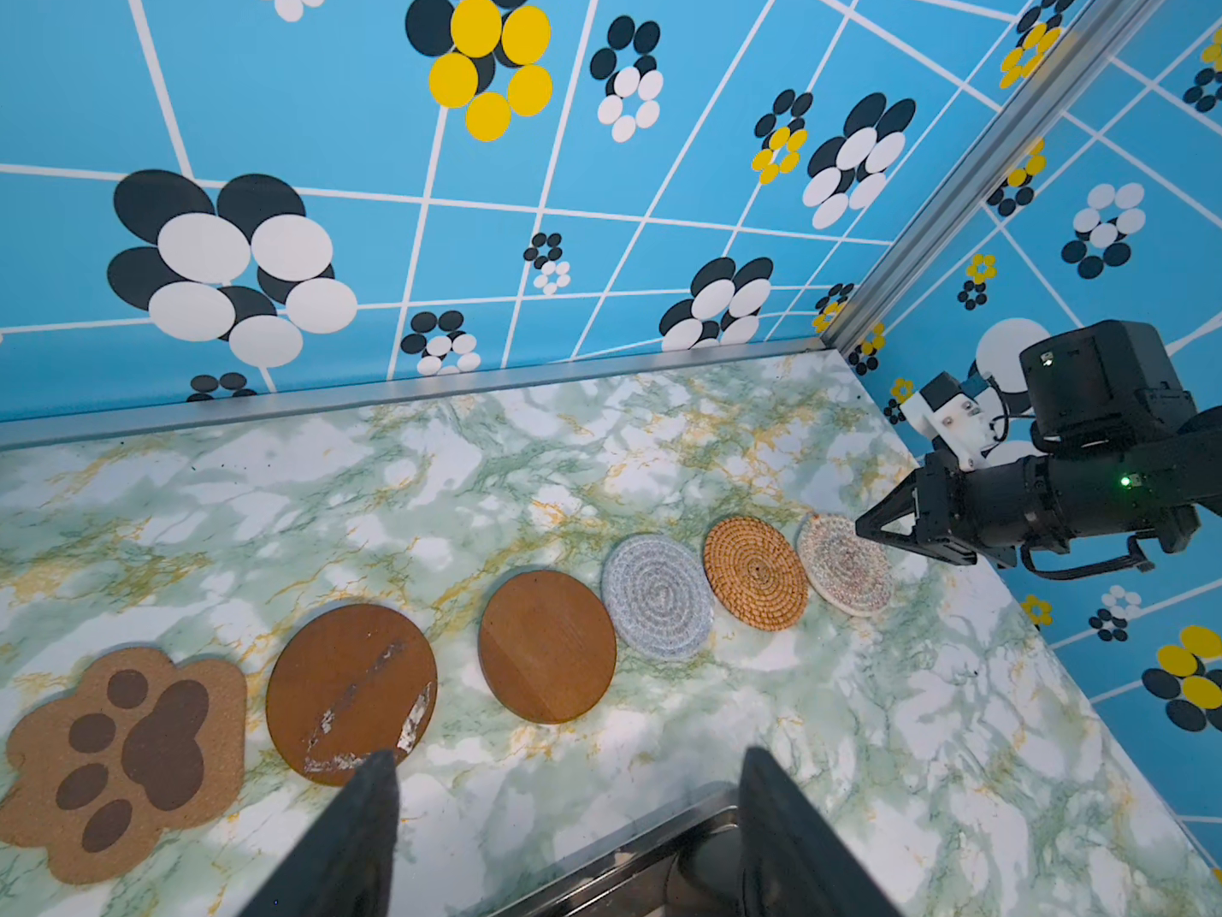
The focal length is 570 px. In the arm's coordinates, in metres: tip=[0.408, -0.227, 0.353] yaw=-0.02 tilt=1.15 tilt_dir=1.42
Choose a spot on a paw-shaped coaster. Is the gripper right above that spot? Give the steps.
Paw-shaped coaster: pixel (127, 757)
Where the gripper would land: (404, 892)
Error right in the image ≈ -0.170 m
Error up in the image ≈ 0.061 m
Image right, in the arm's axes = (cos(yaw), sin(yaw)) = (cos(-0.02), sin(-0.02)) = (1.000, -0.020)
Image up, in the arm's axes = (-sin(yaw), cos(yaw)) = (0.020, 1.000)
Move = error right * image right + error up * image up = -0.170 * (1.000, -0.020) + 0.061 * (0.020, 1.000) = (-0.169, 0.064) m
New position = tip + move = (0.408, -0.227) + (-0.169, 0.064) = (0.239, -0.163) m
Length of the move = sqrt((-0.169)^2 + 0.064^2) = 0.181 m
Lined up (within 0.02 m)? 0.181 >= 0.02, so no
